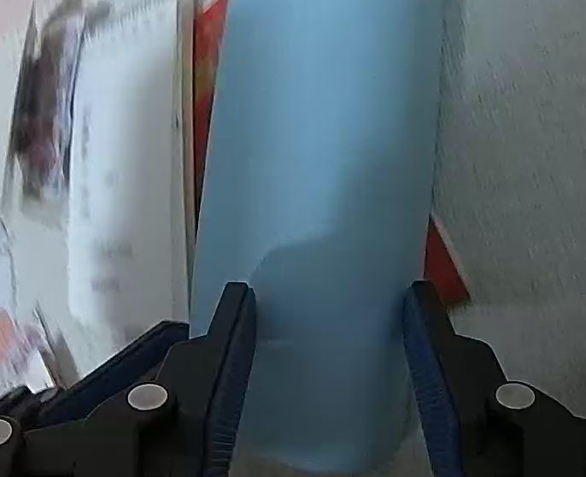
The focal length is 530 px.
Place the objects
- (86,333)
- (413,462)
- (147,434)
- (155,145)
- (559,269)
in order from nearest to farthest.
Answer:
(147,434) < (559,269) < (413,462) < (155,145) < (86,333)

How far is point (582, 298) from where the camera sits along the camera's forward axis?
99 mm

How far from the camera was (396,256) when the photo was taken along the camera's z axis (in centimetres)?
11.0

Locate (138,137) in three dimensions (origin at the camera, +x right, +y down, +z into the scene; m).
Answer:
(-0.054, -0.034, 0.176)

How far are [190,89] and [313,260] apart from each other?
0.294 ft

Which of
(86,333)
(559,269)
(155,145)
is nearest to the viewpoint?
(559,269)

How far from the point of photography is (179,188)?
166mm

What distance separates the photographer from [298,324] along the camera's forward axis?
4.45 inches

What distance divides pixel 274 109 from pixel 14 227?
191 mm

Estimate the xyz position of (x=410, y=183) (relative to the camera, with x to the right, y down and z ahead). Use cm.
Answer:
(2.5, -1.1, 10.9)

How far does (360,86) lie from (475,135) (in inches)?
1.21

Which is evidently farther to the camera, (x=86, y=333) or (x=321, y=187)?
(x=86, y=333)

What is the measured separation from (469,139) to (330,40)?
40 millimetres

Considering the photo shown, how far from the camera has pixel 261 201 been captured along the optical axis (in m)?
0.112

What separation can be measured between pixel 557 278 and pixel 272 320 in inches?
2.47

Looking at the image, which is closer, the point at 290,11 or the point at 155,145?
the point at 290,11

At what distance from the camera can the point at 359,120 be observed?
4.13 inches

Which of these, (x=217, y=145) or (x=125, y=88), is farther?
(x=125, y=88)

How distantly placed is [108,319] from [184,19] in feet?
0.370

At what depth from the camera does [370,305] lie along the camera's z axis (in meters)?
0.111

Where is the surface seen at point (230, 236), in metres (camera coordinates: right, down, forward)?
(-0.014, 0.000, 0.118)

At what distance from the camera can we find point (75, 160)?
7.76 inches

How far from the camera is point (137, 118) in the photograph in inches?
6.93
